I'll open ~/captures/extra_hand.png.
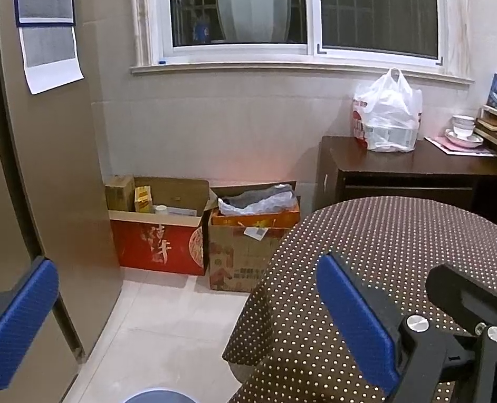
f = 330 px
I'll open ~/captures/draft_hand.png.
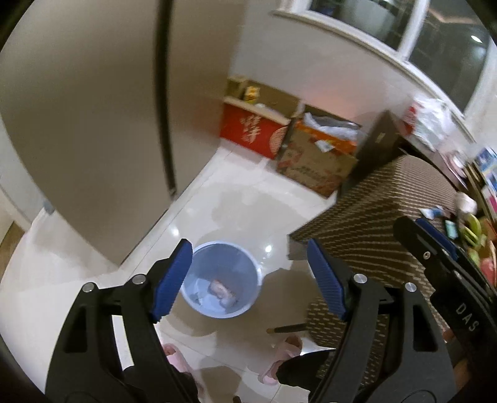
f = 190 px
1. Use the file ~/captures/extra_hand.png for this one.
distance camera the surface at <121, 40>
Somewhere near 123.2 centimetres.
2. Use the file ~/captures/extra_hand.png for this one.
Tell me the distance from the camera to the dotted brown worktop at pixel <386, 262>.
Somewhere near 51.4 centimetres.
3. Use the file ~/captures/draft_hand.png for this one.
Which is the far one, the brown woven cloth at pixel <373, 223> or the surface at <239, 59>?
The surface at <239, 59>, by depth.
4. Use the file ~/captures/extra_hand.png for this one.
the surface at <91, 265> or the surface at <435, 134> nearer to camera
The surface at <91, 265> is the nearer one.
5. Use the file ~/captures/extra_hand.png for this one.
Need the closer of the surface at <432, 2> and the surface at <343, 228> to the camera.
It's the surface at <343, 228>.
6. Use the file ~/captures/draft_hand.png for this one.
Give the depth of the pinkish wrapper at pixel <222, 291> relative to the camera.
Somewhere near 68.3 centimetres.
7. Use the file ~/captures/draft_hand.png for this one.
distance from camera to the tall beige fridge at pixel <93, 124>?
Close to 31.3 centimetres.
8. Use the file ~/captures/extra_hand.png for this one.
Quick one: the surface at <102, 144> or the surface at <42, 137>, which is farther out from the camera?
It's the surface at <102, 144>.
